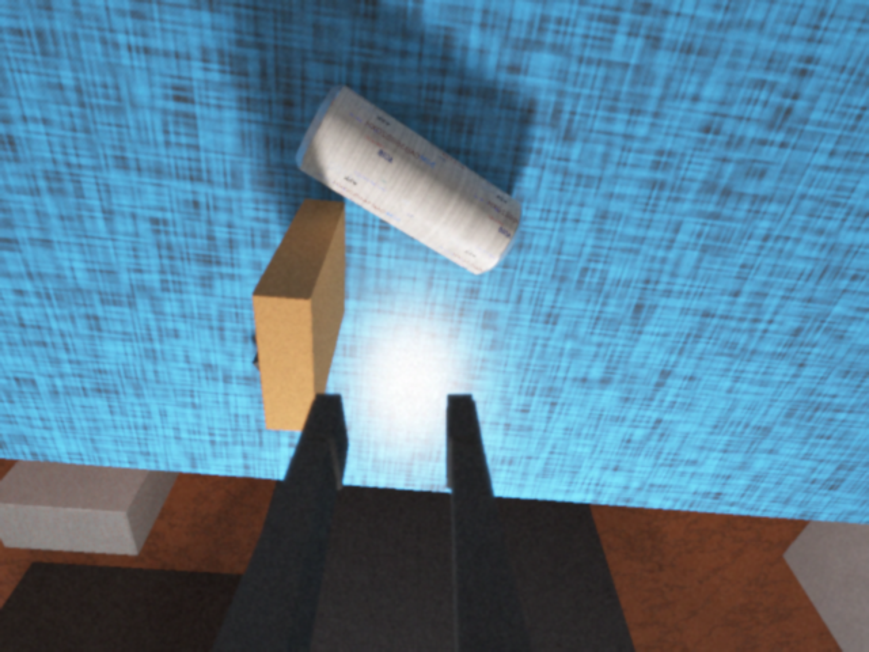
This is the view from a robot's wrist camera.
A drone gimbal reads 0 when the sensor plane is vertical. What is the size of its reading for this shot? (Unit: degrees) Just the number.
57
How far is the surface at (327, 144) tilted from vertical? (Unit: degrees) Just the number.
87
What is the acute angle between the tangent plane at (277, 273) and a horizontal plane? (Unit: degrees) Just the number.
90
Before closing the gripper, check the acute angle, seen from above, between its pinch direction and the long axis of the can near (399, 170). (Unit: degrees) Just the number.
33
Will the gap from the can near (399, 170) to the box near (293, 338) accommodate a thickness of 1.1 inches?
no
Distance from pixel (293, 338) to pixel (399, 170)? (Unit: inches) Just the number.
4.3
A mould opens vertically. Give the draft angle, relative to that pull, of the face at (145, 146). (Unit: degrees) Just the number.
90
